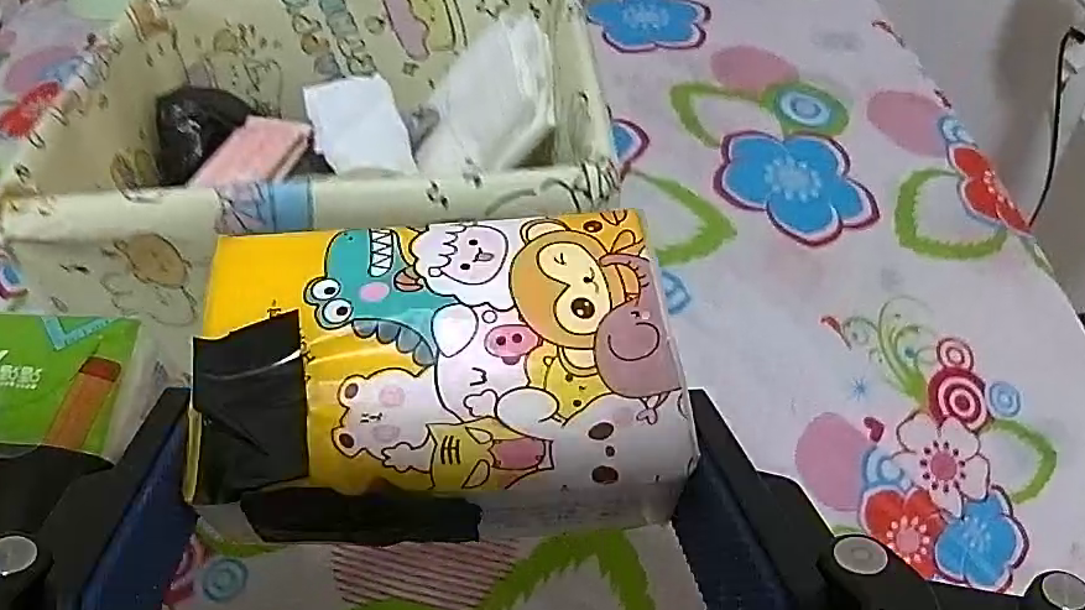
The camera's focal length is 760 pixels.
d(the box near (79, 208), the yellow cartoon tissue pack near (457, 381)) - 6 inches
object length the yellow cartoon tissue pack near (457, 381) - 3 inches
front-most of the yellow cartoon tissue pack near (457, 381), the box near (79, 208) - the yellow cartoon tissue pack
